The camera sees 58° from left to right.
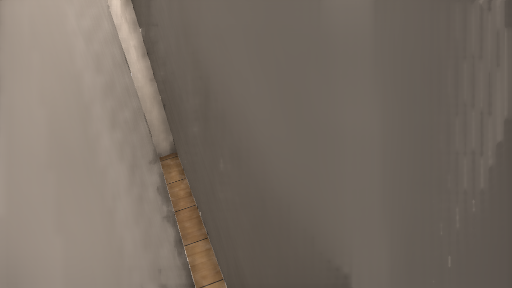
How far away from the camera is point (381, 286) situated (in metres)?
0.167

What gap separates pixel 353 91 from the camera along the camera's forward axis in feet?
0.458

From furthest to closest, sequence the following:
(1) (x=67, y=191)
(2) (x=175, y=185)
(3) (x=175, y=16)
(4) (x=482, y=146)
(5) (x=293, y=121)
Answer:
(2) (x=175, y=185) > (3) (x=175, y=16) > (5) (x=293, y=121) > (1) (x=67, y=191) > (4) (x=482, y=146)

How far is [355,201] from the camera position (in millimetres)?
166

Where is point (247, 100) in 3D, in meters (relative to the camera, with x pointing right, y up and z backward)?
(-0.005, 0.028, -0.294)

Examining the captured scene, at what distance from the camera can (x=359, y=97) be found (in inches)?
5.39

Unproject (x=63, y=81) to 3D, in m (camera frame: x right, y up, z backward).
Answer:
(-0.107, 0.035, -0.256)

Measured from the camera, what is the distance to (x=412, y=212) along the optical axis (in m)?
0.127

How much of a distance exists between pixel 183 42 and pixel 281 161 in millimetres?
333

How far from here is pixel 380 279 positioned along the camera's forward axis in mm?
166

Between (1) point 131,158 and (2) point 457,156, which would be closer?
(2) point 457,156

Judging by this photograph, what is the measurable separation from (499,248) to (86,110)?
0.898 feet

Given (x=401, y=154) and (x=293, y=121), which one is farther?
(x=293, y=121)

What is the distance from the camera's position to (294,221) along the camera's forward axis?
0.887ft

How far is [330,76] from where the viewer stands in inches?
6.03

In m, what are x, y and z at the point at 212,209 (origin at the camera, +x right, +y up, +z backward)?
(-0.094, -0.142, -1.000)

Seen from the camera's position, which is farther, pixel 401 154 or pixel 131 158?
pixel 131 158

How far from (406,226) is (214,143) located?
1.429 ft

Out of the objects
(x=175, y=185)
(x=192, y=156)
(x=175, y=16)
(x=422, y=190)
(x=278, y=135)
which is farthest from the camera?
(x=175, y=185)

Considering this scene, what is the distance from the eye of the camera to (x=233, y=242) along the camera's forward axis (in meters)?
0.734

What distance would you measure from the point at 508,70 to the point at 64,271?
13.5 centimetres

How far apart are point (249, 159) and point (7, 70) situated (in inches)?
8.57

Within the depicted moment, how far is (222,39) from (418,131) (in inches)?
8.66
